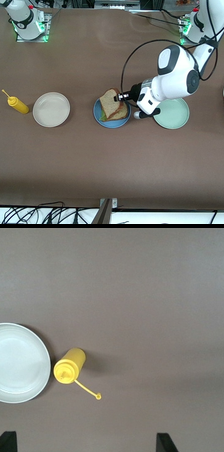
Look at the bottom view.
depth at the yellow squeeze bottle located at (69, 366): 43.0 cm
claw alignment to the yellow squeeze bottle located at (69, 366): 4.9 cm left and 0.1 cm up
